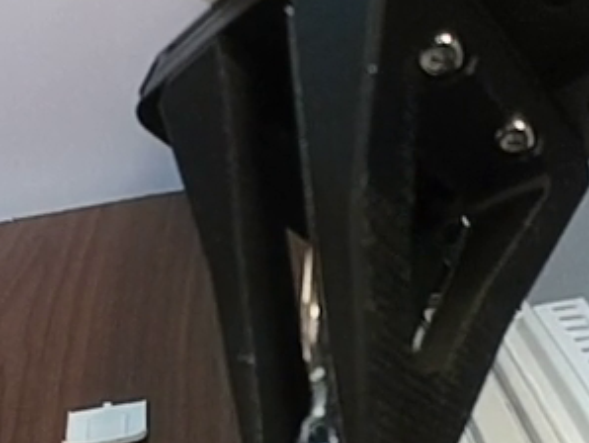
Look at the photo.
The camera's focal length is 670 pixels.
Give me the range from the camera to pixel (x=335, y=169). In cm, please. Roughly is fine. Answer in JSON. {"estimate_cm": 9}
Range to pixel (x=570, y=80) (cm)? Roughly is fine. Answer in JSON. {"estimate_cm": 12}
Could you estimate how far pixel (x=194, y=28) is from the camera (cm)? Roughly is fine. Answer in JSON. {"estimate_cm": 14}
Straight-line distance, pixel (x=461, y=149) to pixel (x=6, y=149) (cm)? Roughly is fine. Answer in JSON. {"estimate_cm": 64}
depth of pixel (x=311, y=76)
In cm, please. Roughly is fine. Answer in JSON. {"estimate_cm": 9}
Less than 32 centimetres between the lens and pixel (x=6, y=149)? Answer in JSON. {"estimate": false}
